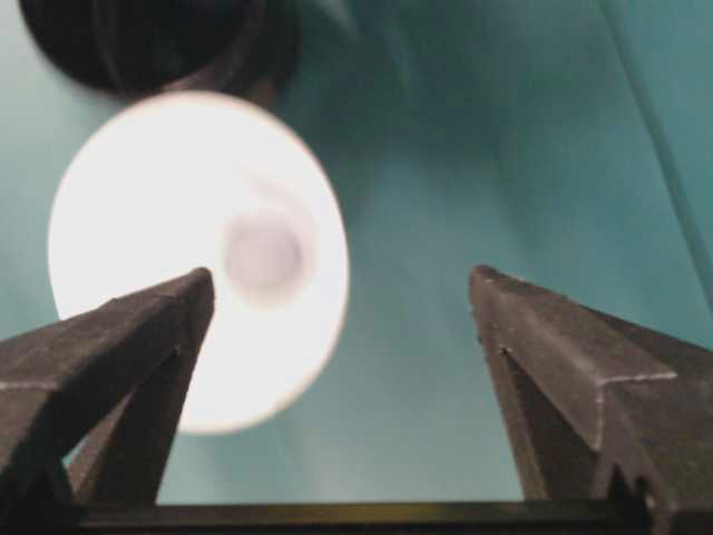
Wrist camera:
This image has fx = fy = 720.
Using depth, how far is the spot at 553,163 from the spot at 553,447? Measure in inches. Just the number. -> 6.2
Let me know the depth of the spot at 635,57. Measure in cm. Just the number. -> 25.5
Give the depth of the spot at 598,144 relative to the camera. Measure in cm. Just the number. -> 25.7
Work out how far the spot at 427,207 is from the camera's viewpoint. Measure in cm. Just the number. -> 26.4
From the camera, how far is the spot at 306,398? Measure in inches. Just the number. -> 10.7
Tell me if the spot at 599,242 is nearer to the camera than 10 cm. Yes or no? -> no
